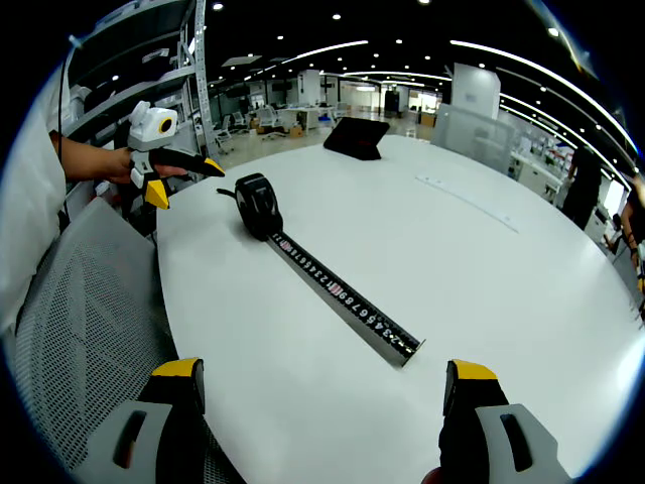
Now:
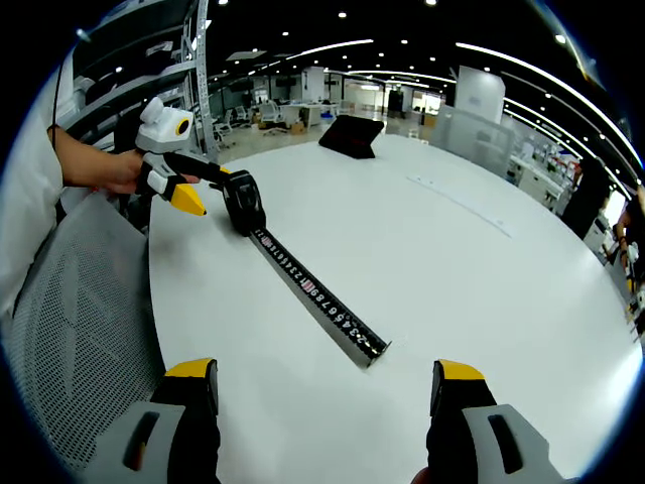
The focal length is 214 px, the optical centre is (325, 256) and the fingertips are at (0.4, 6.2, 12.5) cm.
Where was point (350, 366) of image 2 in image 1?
[382, 366]
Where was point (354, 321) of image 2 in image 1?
[386, 322]
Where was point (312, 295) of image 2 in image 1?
[341, 299]
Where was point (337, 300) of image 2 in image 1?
[367, 303]
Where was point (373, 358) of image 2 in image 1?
[408, 357]
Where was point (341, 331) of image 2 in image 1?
[374, 332]
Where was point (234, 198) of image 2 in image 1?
[250, 202]
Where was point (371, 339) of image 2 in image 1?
[404, 338]
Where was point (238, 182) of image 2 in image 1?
[253, 185]
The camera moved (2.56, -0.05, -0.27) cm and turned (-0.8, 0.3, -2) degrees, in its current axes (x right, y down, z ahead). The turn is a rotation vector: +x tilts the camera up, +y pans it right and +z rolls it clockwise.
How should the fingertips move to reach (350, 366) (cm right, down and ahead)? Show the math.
Same point in image 1: (382, 366)
Lens distortion: too large to triangulate
Estimated depth ≈ 16.9 cm
Right of the camera ≈ 2.2 cm
Down from the camera ≈ 9.6 cm
From the fingertips = (right, down, depth) - fingertips = (2.2, 9.6, 16.9) - (0.4, 6.2, 12.5) = (1.8, 3.4, 4.4) cm
If I closed now, would that point be between the fingertips? no
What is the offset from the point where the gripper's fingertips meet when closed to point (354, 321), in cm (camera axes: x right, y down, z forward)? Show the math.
Same point in image 1: (386, 322)
Lens distortion: too large to triangulate
Estimated depth ≈ 18.8 cm
Right of the camera ≈ 2.6 cm
Down from the camera ≈ 5.9 cm
From the fingertips = (right, down, depth) - fingertips = (2.6, 5.9, 18.8) - (0.4, 6.2, 12.5) = (2.2, -0.3, 6.3) cm
If I closed now, would that point be between the fingertips? no
